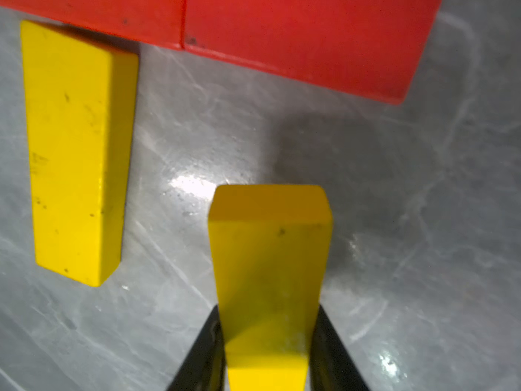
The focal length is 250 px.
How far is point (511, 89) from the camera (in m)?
0.07
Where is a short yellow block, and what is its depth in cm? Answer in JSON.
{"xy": [79, 76], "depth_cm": 7.7}
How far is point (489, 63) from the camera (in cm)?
7.2
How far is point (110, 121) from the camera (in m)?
0.08
